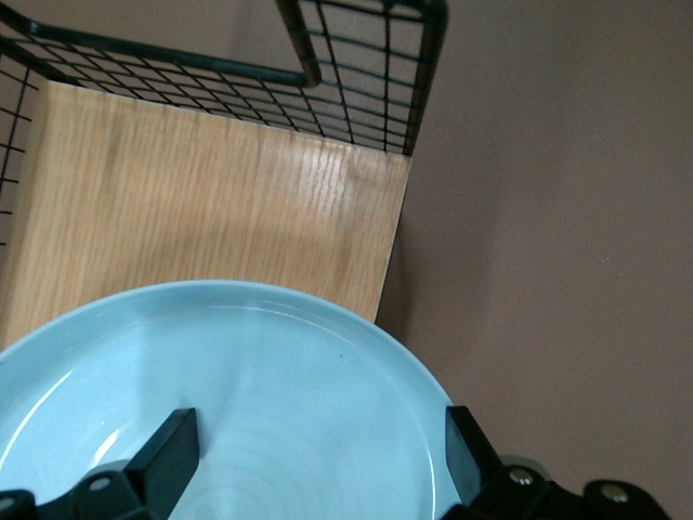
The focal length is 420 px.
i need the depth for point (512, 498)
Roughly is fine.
9 cm
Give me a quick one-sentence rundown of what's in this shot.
A light blue plate sits between two black gripper fingers, with a wood-grain block or board and a dark green wire rack behind it, against a plain brownish surface.
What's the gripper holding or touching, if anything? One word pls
Plate
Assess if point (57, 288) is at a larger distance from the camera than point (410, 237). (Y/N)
N
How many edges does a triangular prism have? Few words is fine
Nine edges
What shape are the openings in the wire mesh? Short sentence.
The mesh openings are roughly rectangular.
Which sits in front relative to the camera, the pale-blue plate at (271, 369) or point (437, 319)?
the pale-blue plate at (271, 369)
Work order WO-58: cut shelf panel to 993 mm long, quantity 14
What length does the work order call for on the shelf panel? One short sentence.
The shelf panel should be cut to 993 mm long.
